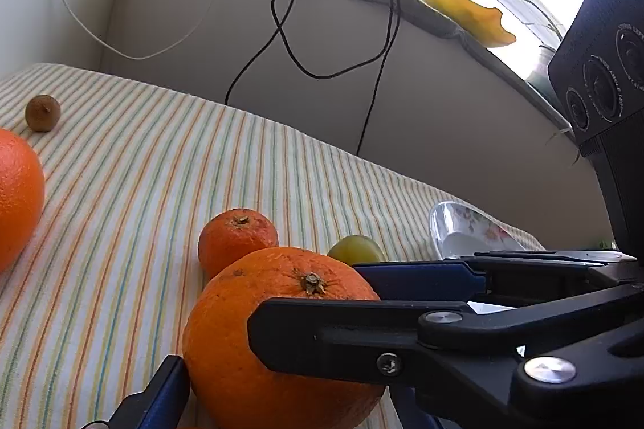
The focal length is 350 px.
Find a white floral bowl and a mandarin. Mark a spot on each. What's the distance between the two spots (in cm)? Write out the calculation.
White floral bowl: pixel (465, 232), depth ≈ 27.7 cm
Mandarin: pixel (237, 237), depth ≈ 15.2 cm
Difference across the image ≈ 17.7 cm
Depth difference = 27.7 - 15.2 = 12.5 cm
Straight-line distance = √(difference across the image² + depth difference²) = √(17.7² + 12.5²) = 21.7 cm
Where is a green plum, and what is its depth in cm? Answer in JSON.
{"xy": [355, 250], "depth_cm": 18.3}
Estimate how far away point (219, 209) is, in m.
0.199
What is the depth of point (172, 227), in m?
0.175
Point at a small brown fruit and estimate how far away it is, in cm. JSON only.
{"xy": [42, 113], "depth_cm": 17.0}
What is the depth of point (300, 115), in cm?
48.8
